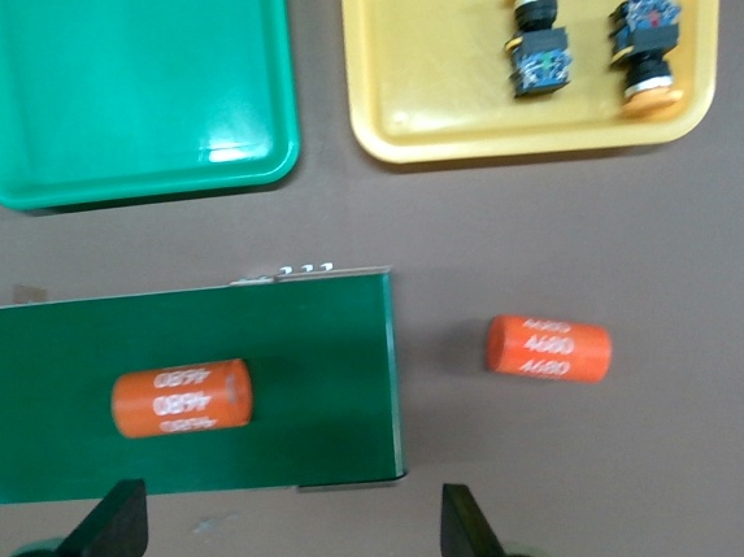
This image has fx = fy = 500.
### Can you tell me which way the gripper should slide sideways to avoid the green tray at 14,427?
Right

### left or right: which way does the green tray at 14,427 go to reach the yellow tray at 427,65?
Right

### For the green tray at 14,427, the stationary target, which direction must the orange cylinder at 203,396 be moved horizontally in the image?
Left

